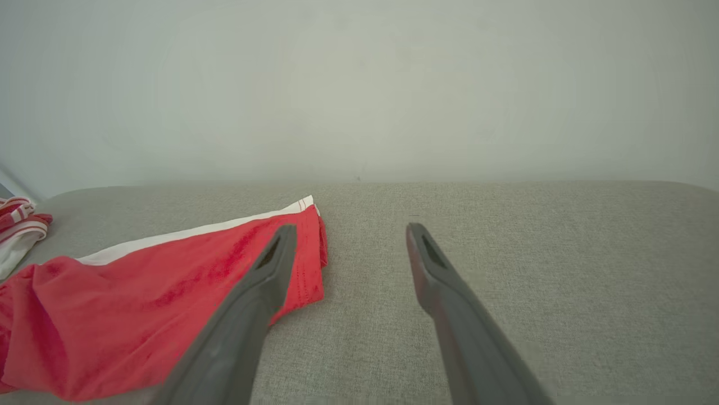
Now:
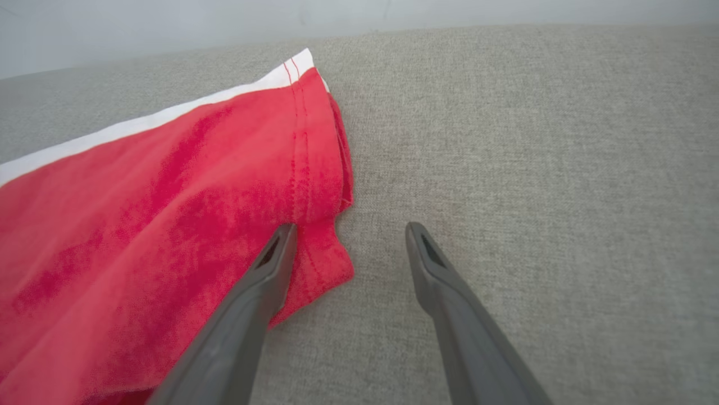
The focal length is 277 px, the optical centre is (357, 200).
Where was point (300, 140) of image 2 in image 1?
[302, 237]
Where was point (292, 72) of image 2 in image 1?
[302, 206]
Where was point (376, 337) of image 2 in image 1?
[328, 328]
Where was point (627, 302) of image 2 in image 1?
hidden
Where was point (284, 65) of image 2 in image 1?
[298, 202]
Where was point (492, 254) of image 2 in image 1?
[386, 292]
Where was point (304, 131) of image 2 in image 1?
[305, 234]
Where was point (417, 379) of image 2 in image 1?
[344, 345]
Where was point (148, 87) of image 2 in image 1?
[216, 206]
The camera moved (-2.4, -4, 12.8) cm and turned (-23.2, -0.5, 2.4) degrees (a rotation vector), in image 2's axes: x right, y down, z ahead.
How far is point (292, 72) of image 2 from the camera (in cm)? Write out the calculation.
Match in image 1: (302, 206)
Lens distortion: small
With the camera's turn undone = (302, 206) rotated by (23.2, 0.5, -2.4) degrees = (298, 91)
Shift in y = 91 - 72 = 19 px
Pixels from centre = 91 - 200 = -109 px
Depth = (focal length * move down - pixels from centre * move ahead) / shift = (277 * (-4) - (-109) * 12.8) / 19 = (-1108 - (-1395.2)) / 19 = 287.2 / 19 = 15.1 cm
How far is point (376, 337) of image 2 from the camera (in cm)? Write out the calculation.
Match in image 1: (328, 328)
Lens distortion: small
With the camera's turn undone = (328, 328) rotated by (23.2, 0.5, -2.4) degrees = (336, 209)
Shift in y = 209 - 337 = -128 px
Pixels from centre = 209 - 200 = 9 px
Depth = (focal length * move down - pixels from centre * move ahead) / shift = (277 * (-4) - 9 * 12.8) / (-128) = (-1108 - 115.2) / (-128) = -1223.2 / (-128) = 9.6 cm
